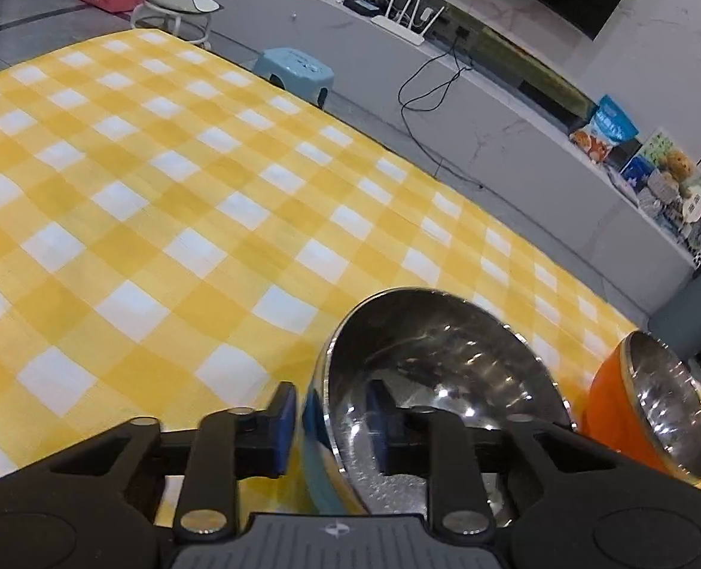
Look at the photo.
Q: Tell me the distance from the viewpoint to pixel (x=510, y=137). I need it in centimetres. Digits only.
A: 135.5
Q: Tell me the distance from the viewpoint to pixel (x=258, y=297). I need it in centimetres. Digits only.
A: 23.5
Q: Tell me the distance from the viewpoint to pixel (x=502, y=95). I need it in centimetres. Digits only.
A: 135.9
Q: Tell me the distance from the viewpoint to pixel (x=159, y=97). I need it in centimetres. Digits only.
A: 31.8
